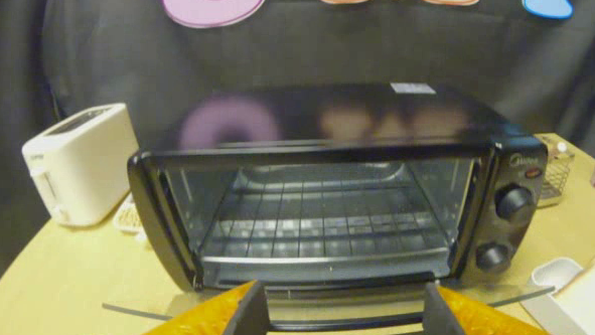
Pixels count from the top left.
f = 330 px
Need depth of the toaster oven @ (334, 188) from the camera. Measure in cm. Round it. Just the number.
42
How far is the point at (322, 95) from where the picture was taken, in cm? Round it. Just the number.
35
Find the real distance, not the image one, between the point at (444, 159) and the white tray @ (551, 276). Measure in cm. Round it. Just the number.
22
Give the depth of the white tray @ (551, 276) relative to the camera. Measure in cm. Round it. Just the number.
26
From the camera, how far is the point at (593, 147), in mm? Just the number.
700
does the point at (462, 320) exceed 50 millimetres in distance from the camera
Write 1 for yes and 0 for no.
1
